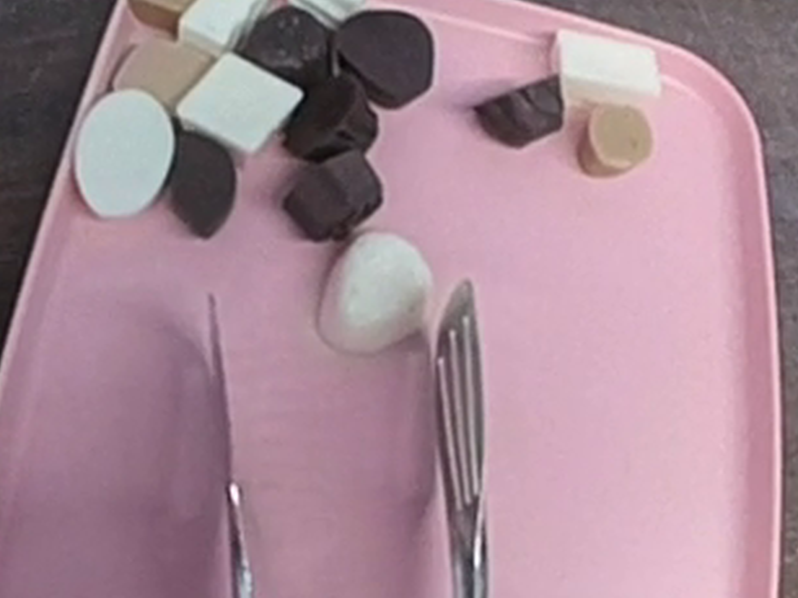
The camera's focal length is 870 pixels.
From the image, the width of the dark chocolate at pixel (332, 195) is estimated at 1.0 inches.
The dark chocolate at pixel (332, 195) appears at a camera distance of 9.0 inches.
